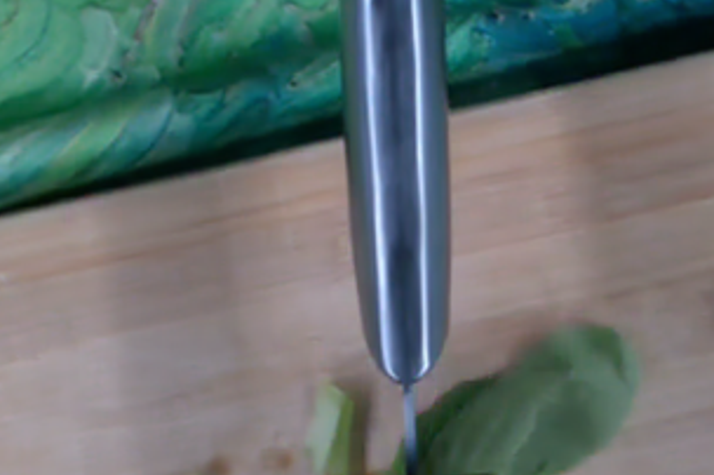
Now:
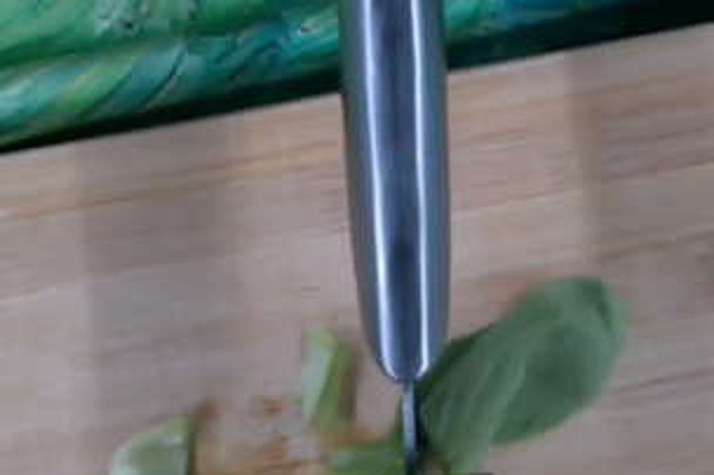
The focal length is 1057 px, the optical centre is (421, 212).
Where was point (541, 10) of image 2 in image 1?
[533, 51]
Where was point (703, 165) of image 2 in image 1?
[707, 200]
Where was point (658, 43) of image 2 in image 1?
[657, 76]
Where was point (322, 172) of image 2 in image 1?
[320, 223]
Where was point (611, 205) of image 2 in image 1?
[614, 244]
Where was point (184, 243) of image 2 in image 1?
[185, 300]
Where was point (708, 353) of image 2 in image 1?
out of view
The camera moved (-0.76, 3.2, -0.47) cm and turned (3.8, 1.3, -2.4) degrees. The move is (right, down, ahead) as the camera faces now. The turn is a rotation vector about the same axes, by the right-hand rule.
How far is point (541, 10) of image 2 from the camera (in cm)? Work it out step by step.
Match in image 1: (533, 51)
Lens distortion: small
With the camera's turn undone = (533, 51) rotated by (-3.8, -1.3, 2.4) degrees = (513, 127)
Disparity in y = 127 − 10 = 117 px
Pixels from centre = 127 − 212 = -85 px
Depth = (focal length × move down − pixels from centre × move ahead) / disparity = (1057 × 3.2 − (-85) × (-0.47)) / 117 = (3382.4 − 39.95) / 117 = 3342.45 / 117 = 28.6 cm
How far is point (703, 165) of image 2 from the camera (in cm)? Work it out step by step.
Match in image 1: (707, 200)
Lens distortion: small
With the camera's turn undone = (707, 200) rotated by (-3.8, -1.3, 2.4) degrees = (681, 281)
Disparity in y = 281 − 165 = 116 px
Pixels from centre = 281 − 212 = 69 px
Depth = (focal length × move down − pixels from centre × move ahead) / disparity = (1057 × 3.2 − 69 × (-0.47)) / 116 = (3382.4 − (-32.43)) / 116 = 3414.83 / 116 = 29.4 cm
